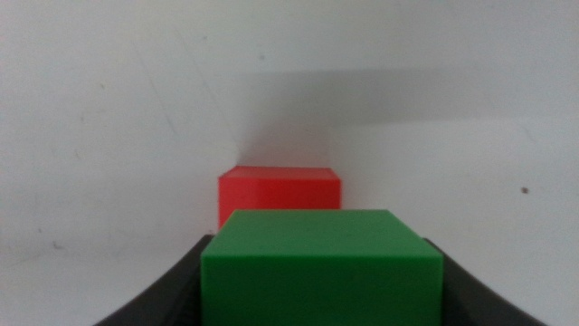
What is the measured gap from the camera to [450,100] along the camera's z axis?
8.25 inches

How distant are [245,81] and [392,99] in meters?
0.075

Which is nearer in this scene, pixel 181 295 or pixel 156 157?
pixel 181 295

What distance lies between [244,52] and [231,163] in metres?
0.056

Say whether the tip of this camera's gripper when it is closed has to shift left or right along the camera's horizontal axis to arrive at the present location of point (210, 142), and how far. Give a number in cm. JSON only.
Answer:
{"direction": "left", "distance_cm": 4.8}

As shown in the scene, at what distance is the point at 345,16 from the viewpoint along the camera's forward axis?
8.08 inches

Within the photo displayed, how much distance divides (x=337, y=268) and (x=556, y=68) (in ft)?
0.605

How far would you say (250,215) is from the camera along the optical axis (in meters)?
0.137

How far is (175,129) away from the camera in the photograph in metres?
0.210

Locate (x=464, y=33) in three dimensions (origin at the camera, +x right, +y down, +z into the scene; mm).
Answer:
(87, -65, 206)

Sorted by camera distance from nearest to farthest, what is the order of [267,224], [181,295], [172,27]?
[181,295] < [267,224] < [172,27]

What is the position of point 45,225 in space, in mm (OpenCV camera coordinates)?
(-128, 33, 215)

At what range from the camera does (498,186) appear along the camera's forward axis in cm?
21.4

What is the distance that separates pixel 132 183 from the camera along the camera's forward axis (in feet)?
0.699

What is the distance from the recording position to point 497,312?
7.8cm

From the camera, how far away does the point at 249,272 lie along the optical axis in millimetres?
92

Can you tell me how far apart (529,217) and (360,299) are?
16.6 cm

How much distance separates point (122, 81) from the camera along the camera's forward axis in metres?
0.207

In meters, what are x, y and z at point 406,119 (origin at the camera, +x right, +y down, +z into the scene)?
(0.060, -0.022, 0.211)

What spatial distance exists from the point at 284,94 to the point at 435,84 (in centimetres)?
7.7

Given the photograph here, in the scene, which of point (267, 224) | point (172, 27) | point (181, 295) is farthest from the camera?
point (172, 27)

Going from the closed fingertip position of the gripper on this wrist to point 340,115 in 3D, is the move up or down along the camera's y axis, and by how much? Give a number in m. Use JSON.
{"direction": "up", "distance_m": 0.056}

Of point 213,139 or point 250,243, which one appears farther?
point 213,139

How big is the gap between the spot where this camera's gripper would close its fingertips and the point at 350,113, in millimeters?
110

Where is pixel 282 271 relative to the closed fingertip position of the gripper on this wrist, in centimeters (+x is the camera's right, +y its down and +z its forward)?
(-0.8, -0.7, -2.7)

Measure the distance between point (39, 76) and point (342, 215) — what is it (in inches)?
6.70
